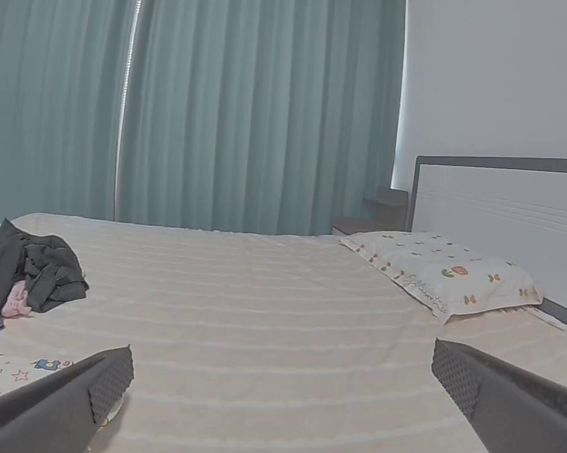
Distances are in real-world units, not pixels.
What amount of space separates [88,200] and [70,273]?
1.174 metres

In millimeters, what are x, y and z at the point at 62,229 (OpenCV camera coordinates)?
(-942, 31, 1203)

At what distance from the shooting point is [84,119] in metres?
1.586

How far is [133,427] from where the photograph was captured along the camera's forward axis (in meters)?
0.358

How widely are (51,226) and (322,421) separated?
135.6 centimetres

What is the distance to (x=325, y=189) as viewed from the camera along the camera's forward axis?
1.925 m

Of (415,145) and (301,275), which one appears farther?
(415,145)

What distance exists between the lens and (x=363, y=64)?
1774 millimetres

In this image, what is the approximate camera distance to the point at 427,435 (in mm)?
401

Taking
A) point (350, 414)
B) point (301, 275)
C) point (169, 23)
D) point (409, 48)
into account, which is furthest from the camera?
point (409, 48)

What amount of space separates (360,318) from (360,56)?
5.338ft

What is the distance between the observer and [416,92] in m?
1.669

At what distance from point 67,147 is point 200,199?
2.795ft

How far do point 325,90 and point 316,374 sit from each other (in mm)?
1641

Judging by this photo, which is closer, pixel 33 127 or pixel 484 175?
pixel 484 175

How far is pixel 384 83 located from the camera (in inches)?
71.88

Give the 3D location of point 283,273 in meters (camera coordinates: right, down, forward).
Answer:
(0.001, 0.152, 1.037)

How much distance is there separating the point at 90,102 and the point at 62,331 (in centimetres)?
152.6

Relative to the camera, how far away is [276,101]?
174.7cm

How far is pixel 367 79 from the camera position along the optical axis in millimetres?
1800

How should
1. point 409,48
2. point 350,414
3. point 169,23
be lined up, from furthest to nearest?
point 409,48 → point 169,23 → point 350,414

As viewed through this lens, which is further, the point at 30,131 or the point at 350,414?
the point at 30,131

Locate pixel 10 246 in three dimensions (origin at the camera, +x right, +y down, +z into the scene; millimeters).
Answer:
(-617, 61, 590)
